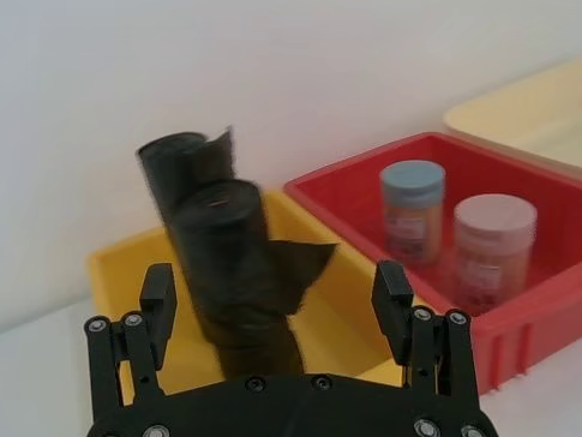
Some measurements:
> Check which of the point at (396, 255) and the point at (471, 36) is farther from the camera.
the point at (471, 36)
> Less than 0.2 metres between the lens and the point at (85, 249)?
no
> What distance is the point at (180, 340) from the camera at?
0.353 metres
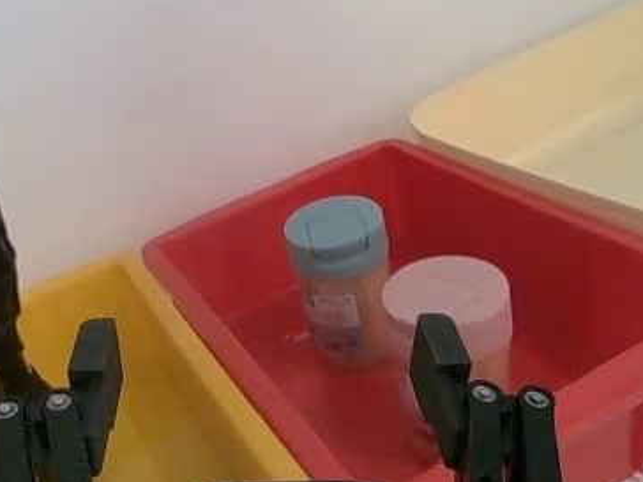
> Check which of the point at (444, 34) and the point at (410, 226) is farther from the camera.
the point at (444, 34)
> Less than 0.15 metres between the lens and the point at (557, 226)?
no
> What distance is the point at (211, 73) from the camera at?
0.419 metres
